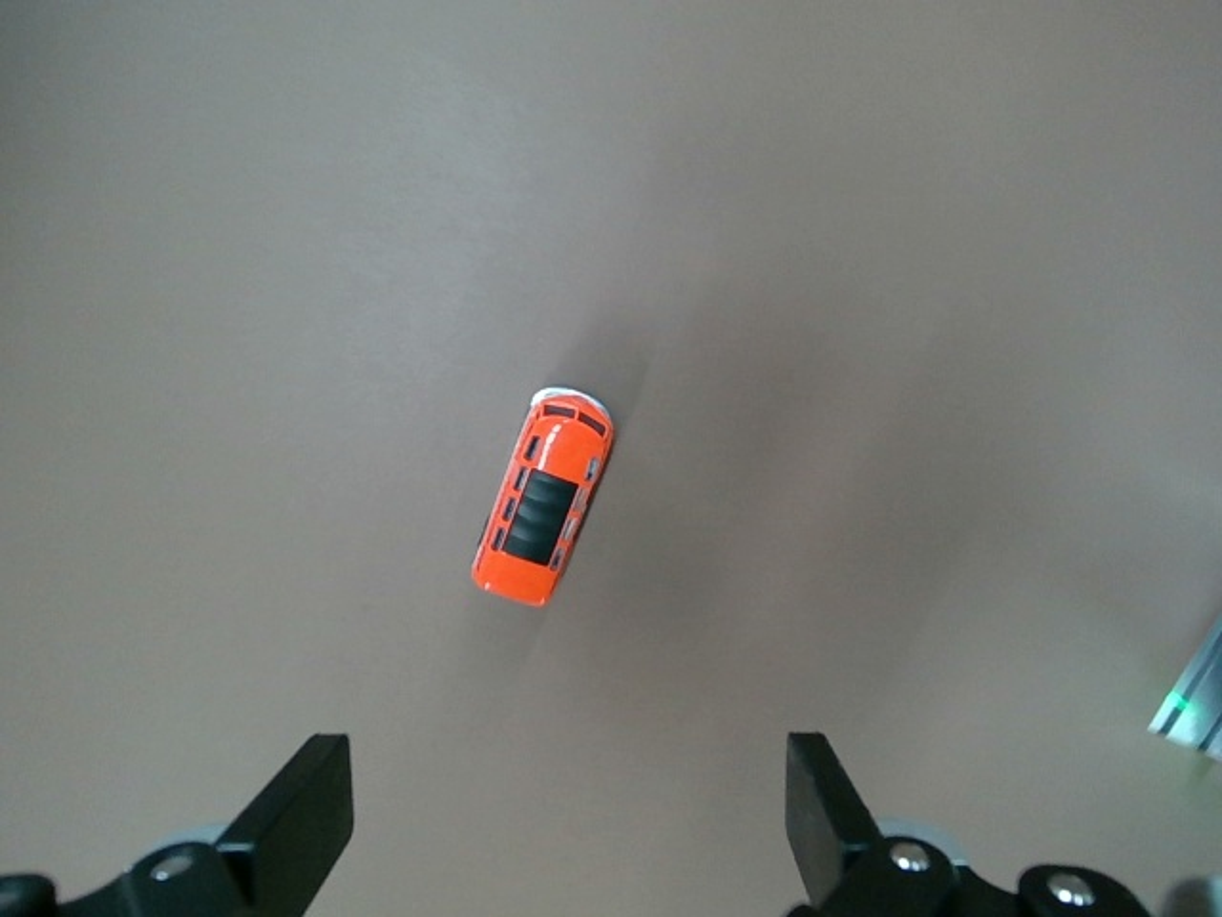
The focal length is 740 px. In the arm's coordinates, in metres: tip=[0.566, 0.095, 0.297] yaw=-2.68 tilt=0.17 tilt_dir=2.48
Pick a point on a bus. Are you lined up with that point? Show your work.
Bus: pixel (547, 495)
Going straight down, the gripper lands at: (564, 476)
Offset right in the picture ~ -0.010 m
Offset up in the picture ~ -0.011 m
Picture right, in the arm's axes = (cos(yaw), sin(yaw)) = (cos(-2.68), sin(-2.68)) = (-0.895, -0.445)
Picture up, in the arm's axes = (-sin(yaw), cos(yaw)) = (0.445, -0.895)
Move = offset right * picture right + offset up * picture up = -0.010 * (-0.895, -0.445) + (-0.011) * (0.445, -0.895) = (0.004, 0.014) m
Target = tip + move = (0.566, 0.095) + (0.004, 0.014) = (0.570, 0.109) m
Length of the move = sqrt(0.004**2 + 0.014**2) = 0.015 m
Lined up (within 0.02 m)? 0.015 < 0.02, so yes
